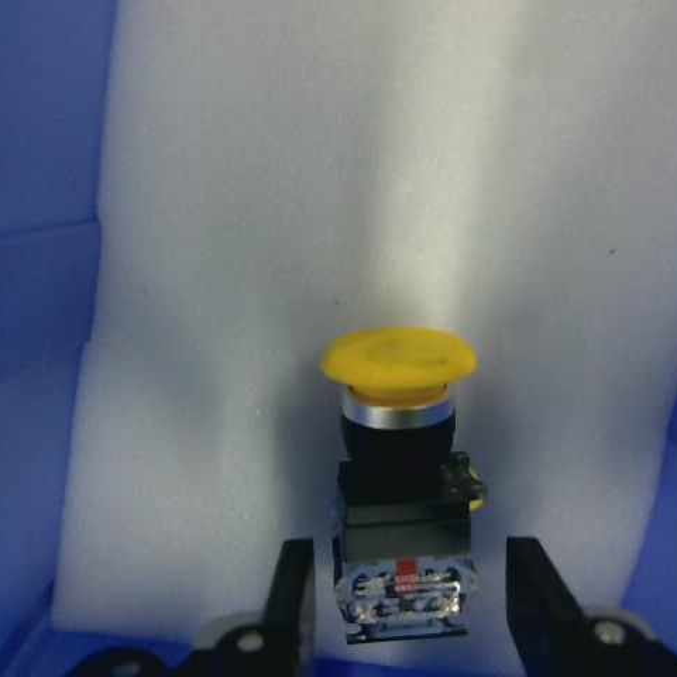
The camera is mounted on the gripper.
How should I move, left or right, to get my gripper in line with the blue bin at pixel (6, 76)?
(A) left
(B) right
A
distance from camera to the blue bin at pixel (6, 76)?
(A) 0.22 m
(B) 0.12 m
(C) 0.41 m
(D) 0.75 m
B
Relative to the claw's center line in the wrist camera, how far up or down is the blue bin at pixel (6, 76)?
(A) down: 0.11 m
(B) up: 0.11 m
B
